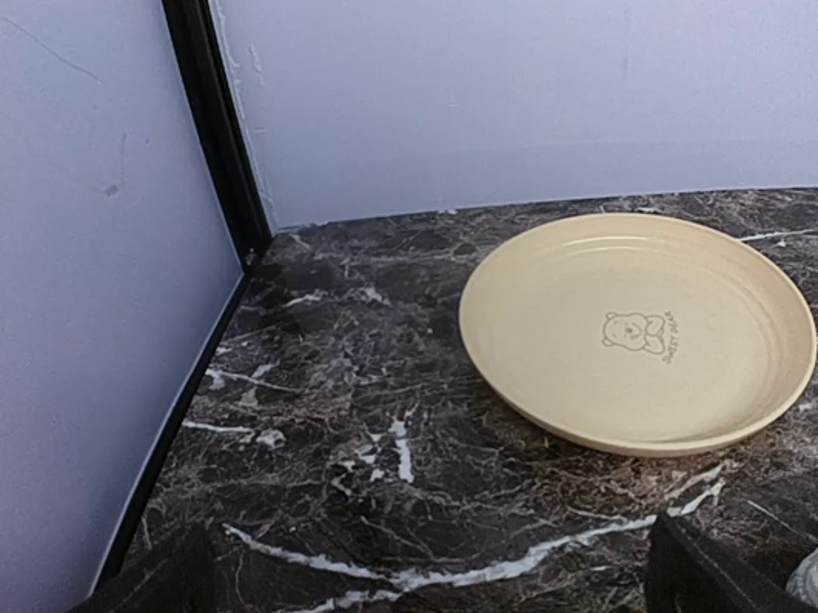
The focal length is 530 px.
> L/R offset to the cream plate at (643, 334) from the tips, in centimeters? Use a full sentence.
Relative to the jaws, the side-to-side position of the cream plate at (643, 334) is 12 cm to the right.
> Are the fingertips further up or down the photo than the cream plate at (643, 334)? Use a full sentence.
The fingertips are further down in the photo.
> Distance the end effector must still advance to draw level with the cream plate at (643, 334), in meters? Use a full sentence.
Looking down the gripper's axis, the fingertips are behind the cream plate at (643, 334) by 0.18 m.
